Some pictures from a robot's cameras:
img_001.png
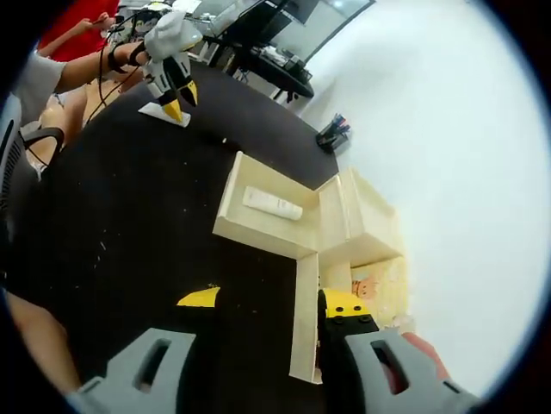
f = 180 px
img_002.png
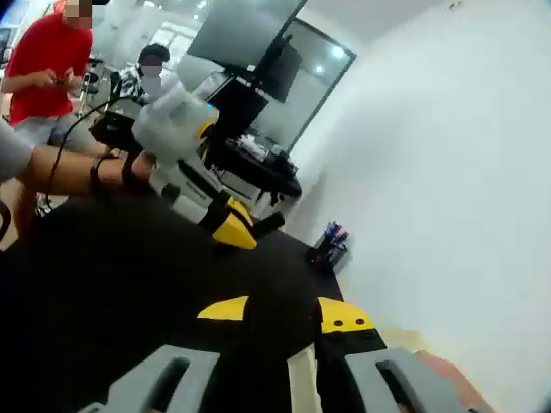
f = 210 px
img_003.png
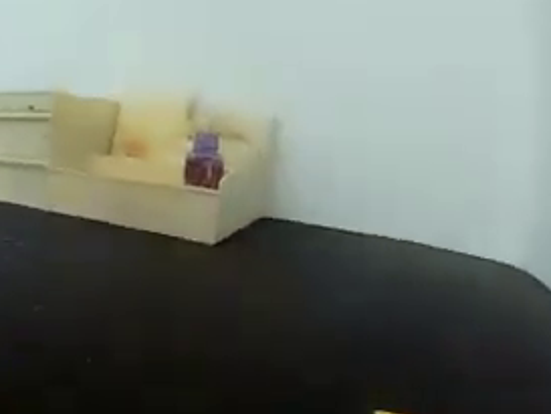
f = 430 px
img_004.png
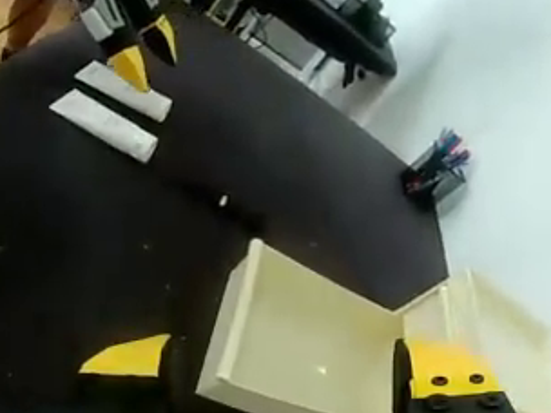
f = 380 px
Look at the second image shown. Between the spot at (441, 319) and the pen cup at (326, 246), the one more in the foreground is the spot at (441, 319).
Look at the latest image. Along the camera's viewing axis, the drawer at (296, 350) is 29 cm out.
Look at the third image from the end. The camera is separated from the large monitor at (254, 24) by 44 cm.
